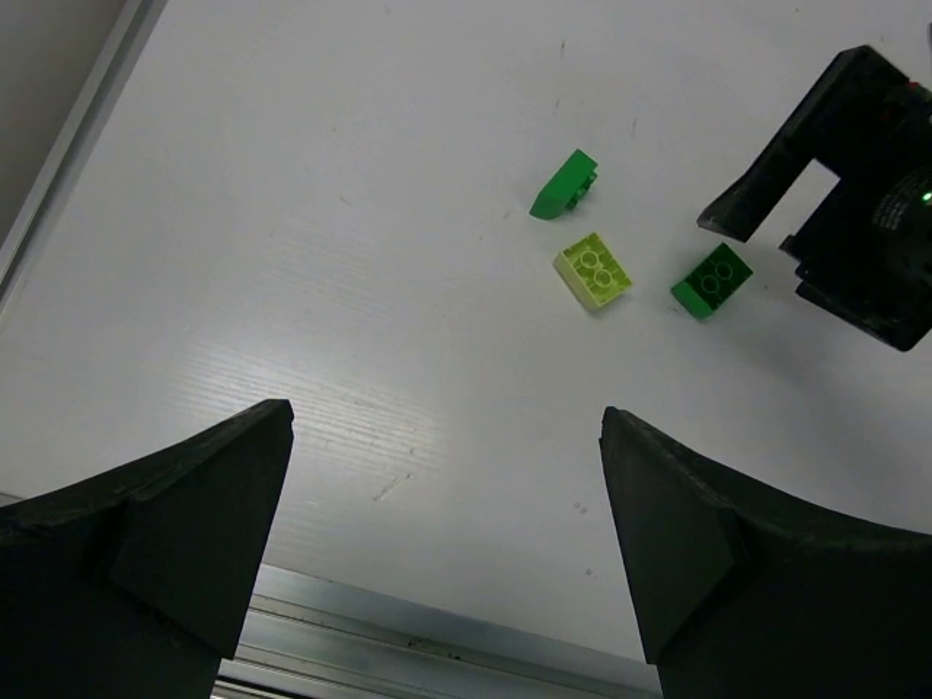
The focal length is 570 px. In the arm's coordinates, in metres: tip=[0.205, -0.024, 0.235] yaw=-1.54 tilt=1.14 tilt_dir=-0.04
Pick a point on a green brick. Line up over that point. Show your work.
Green brick: pixel (709, 284)
Spot straight below the gripper: (406, 469)
Offset right in the image: about 0.212 m
Offset up in the image: about 0.131 m
Image right, in the arm's axes = (cos(yaw), sin(yaw)) = (cos(-1.54), sin(-1.54)) = (0.031, -1.000)
Image up, in the arm's axes = (-sin(yaw), cos(yaw)) = (1.000, 0.031)
Move = offset right * image right + offset up * image up = 0.212 * (0.031, -1.000) + 0.131 * (1.000, 0.031) = (0.138, -0.208) m
Goal = tip + move = (0.205, -0.024) + (0.138, -0.208) = (0.343, -0.232) m
Distance to move = sqrt(0.138^2 + (-0.208)^2) = 0.250 m
Already lined up (within 0.02 m)? 0.250 >= 0.02, so no
